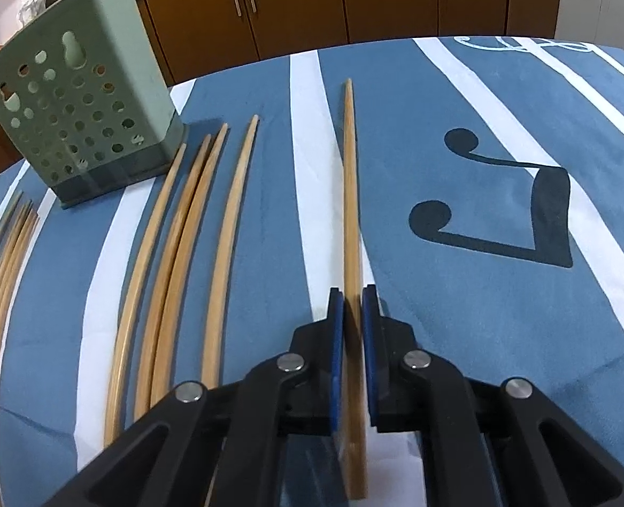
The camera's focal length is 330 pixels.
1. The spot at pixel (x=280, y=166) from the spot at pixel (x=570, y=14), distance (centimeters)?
Approximately 182.6 centimeters.
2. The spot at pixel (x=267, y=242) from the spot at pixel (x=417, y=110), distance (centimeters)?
Approximately 13.8 centimeters.
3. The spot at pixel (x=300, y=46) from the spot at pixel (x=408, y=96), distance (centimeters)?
Approximately 118.6 centimeters.
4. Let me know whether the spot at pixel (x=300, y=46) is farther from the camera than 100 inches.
No.
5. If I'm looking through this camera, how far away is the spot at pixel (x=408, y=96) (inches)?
Approximately 8.5 inches.
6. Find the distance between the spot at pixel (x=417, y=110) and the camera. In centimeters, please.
Approximately 20.3 centimeters.
